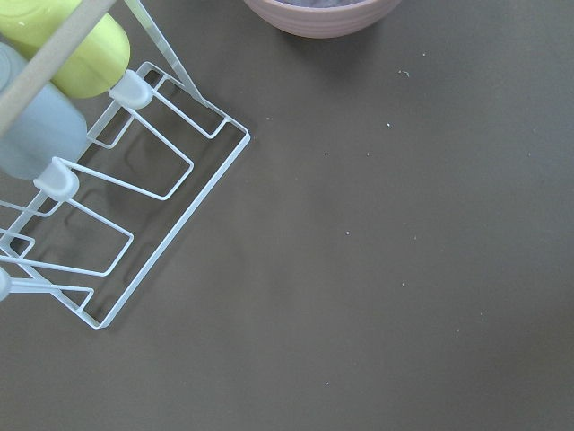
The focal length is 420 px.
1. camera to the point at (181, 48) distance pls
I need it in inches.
About 16.6 inches.
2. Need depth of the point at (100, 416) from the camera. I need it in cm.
About 36.8 centimeters.
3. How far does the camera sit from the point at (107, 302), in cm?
About 38.5 centimeters.
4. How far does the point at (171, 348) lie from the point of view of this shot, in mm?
About 374 millimeters.
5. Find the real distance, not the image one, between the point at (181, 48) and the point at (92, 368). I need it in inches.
About 12.5 inches.
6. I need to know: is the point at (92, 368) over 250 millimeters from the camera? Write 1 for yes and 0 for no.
1
